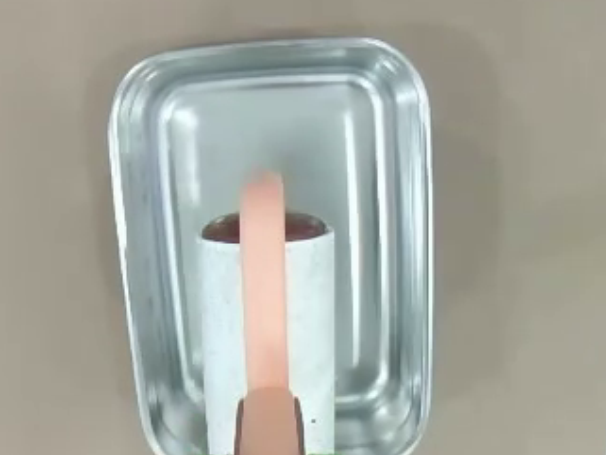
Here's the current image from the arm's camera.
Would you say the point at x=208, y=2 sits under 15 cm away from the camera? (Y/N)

N.

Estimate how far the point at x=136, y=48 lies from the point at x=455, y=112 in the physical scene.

About 15.5 cm, straight-line.

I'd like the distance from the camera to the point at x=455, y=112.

Depth: 32.5 cm.

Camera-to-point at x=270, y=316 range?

About 16.5 cm.

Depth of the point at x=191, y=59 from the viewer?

I'd estimate 27.3 cm.

